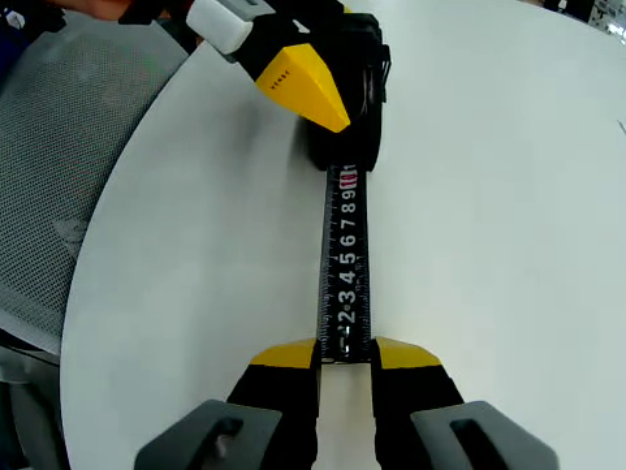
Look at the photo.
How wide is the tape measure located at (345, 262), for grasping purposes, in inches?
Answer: 0.9 in
